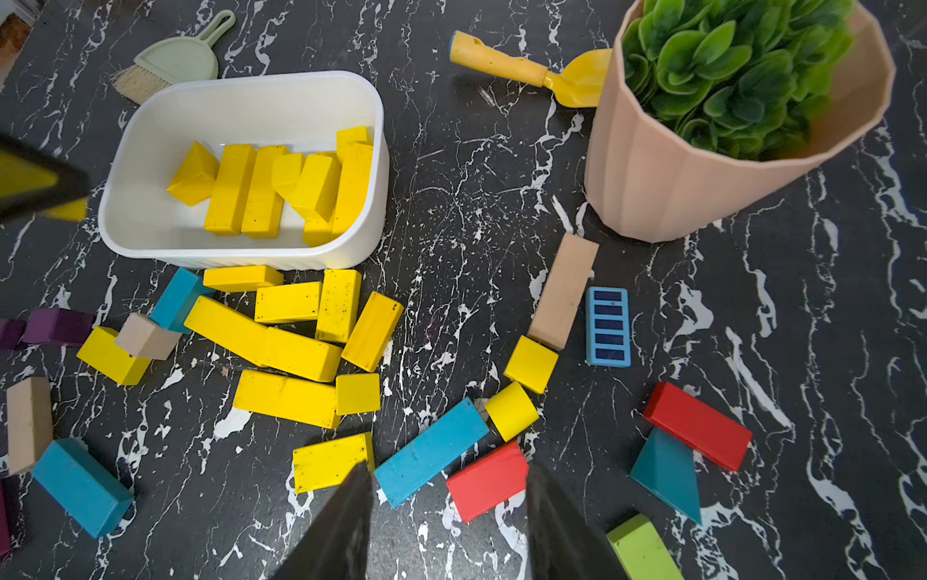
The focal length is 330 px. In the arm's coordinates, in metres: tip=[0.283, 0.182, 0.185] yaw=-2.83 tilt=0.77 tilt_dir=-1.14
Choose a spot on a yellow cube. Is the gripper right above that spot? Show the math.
Yellow cube: pixel (532, 361)
Where the gripper would land: (476, 433)
Error right in the image ≈ 0.043 m
Error up in the image ≈ 0.048 m
Image right, in the arm's axes = (cos(yaw), sin(yaw)) = (cos(-2.83), sin(-2.83)) = (-0.952, -0.307)
Image up, in the arm's axes = (-sin(yaw), cos(yaw)) = (0.307, -0.952)
Move = error right · image right + error up · image up = 0.043 · (-0.952, -0.307) + 0.048 · (0.307, -0.952) = (-0.026, -0.059) m
New position = tip + move = (0.283, 0.182) + (-0.026, -0.059) = (0.257, 0.123) m
Distance to move = √((-0.026)² + (-0.059)²) = 0.064 m
Lined up (within 0.02 m)? 0.064 ≥ 0.02, so no
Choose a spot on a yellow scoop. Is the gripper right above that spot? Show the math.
Yellow scoop: pixel (577, 83)
Where the gripper would land: (476, 433)
Error right in the image ≈ 0.106 m
Error up in the image ≈ 0.302 m
Image right, in the arm's axes = (cos(yaw), sin(yaw)) = (cos(-2.83), sin(-2.83)) = (-0.952, -0.307)
Image up, in the arm's axes = (-sin(yaw), cos(yaw)) = (0.307, -0.952)
Move = error right · image right + error up · image up = 0.106 · (-0.952, -0.307) + 0.302 · (0.307, -0.952) = (-0.008, -0.320) m
New position = tip + move = (0.283, 0.182) + (-0.008, -0.320) = (0.275, -0.138) m
Distance to move = √((-0.008)² + (-0.320)²) = 0.320 m
Lined up (within 0.02 m)? 0.320 ≥ 0.02, so no
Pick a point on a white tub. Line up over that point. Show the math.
White tub: pixel (278, 109)
Where the gripper would land: (476, 433)
Error right in the image ≈ -0.187 m
Error up in the image ≈ 0.276 m
Image right, in the arm's axes = (cos(yaw), sin(yaw)) = (cos(-2.83), sin(-2.83)) = (-0.952, -0.307)
Image up, in the arm's axes = (-sin(yaw), cos(yaw)) = (0.307, -0.952)
Move = error right · image right + error up · image up = -0.187 · (-0.952, -0.307) + 0.276 · (0.307, -0.952) = (0.263, -0.205) m
New position = tip + move = (0.283, 0.182) + (0.263, -0.205) = (0.546, -0.023) m
Distance to move = √(0.263² + (-0.205)²) = 0.333 m
Lined up already (within 0.02 m)? 0.333 ≥ 0.02, so no
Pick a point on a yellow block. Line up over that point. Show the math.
Yellow block: pixel (378, 321)
Where the gripper would land: (476, 433)
Error right in the image ≈ -0.083 m
Error up in the image ≈ 0.082 m
Image right, in the arm's axes = (cos(yaw), sin(yaw)) = (cos(-2.83), sin(-2.83)) = (-0.952, -0.307)
Image up, in the arm's axes = (-sin(yaw), cos(yaw)) = (0.307, -0.952)
Move = error right · image right + error up · image up = -0.083 · (-0.952, -0.307) + 0.082 · (0.307, -0.952) = (0.104, -0.053) m
New position = tip + move = (0.283, 0.182) + (0.104, -0.053) = (0.387, 0.129) m
Distance to move = √(0.104² + (-0.053)²) = 0.117 m
Lined up already (within 0.02 m)? 0.117 ≥ 0.02, so no
